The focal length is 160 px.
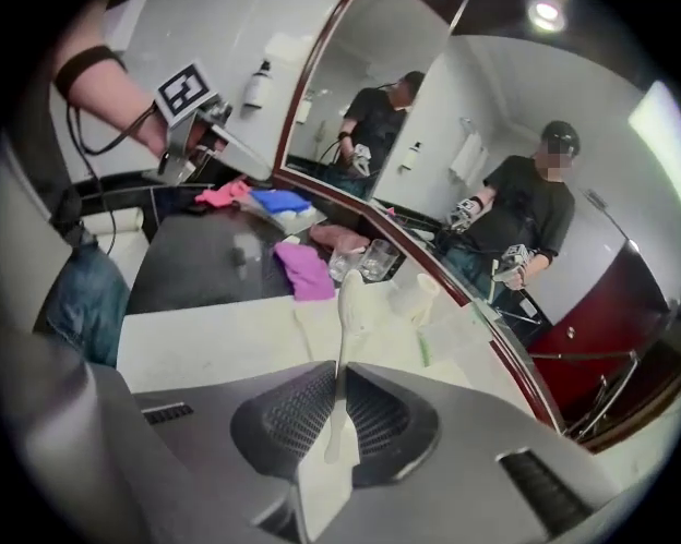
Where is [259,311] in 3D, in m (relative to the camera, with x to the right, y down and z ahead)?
(-0.139, 0.067, 0.261)

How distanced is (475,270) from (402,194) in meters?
0.65

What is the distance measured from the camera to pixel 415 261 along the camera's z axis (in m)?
0.40

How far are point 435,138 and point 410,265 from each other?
94.2 cm

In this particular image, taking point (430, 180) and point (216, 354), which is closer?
point (216, 354)

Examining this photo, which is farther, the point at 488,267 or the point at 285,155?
the point at 488,267

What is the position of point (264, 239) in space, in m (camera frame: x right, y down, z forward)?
(-0.200, -0.087, 0.411)

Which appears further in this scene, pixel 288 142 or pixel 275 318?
pixel 288 142

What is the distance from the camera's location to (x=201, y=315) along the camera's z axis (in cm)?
21.2

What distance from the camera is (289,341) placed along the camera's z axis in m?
0.24

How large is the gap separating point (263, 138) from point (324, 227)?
40.0cm

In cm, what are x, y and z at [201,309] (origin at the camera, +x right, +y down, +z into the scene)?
(-22.8, 5.9, 21.9)

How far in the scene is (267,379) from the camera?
0.07 metres

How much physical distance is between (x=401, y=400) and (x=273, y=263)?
359 millimetres

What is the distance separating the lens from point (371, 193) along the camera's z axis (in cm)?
51.5

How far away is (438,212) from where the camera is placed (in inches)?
51.88

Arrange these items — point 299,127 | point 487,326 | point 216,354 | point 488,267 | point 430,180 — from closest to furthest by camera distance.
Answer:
point 216,354
point 487,326
point 488,267
point 430,180
point 299,127

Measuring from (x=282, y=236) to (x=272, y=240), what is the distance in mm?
38

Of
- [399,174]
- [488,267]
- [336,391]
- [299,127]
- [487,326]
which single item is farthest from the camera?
[299,127]

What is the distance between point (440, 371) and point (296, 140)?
194.6cm

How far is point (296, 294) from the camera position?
0.30 m

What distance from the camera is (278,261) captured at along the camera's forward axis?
37.0 cm

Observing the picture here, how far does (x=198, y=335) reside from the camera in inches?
7.45
